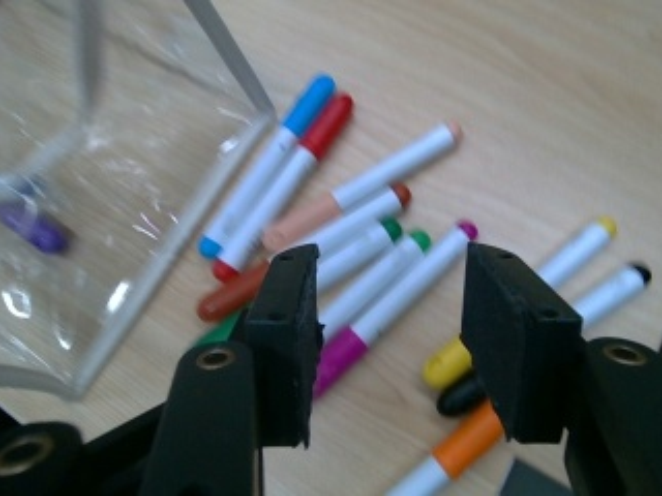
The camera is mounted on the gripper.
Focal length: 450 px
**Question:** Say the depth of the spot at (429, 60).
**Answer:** Roughly 0.297 meters.

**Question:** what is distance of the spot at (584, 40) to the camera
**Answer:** Roughly 0.292 meters.

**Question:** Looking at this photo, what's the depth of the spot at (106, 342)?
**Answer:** Its depth is about 0.254 meters.

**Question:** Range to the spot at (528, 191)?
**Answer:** Looks like 0.263 meters.

